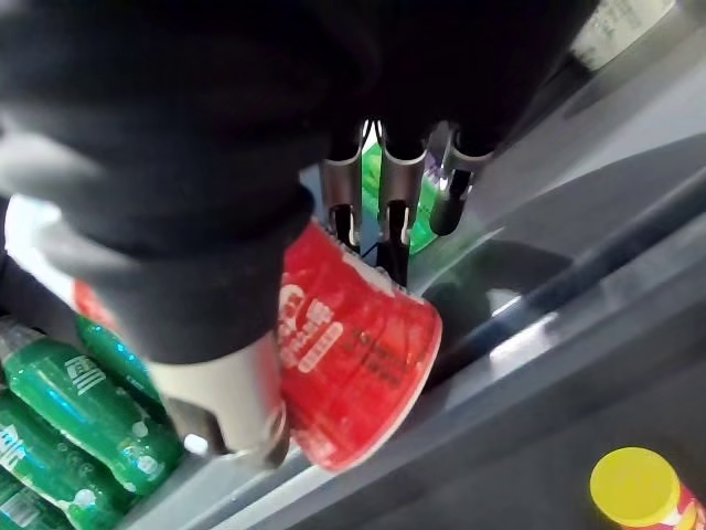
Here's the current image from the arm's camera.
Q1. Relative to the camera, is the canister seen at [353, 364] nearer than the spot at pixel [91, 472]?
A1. yes

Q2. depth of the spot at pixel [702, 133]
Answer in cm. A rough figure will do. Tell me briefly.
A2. From the lens, the spot at pixel [702, 133] is about 9 cm away.

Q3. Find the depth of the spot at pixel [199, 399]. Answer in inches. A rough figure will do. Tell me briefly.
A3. Measured from the camera, the spot at pixel [199, 399] is 3 in away.

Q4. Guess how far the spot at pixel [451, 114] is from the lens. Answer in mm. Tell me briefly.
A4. The distance from the camera to the spot at pixel [451, 114] is 85 mm.

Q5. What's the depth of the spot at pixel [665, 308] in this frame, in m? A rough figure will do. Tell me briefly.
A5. The spot at pixel [665, 308] has a depth from the camera of 0.07 m.

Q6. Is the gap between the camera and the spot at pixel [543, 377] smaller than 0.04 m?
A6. no

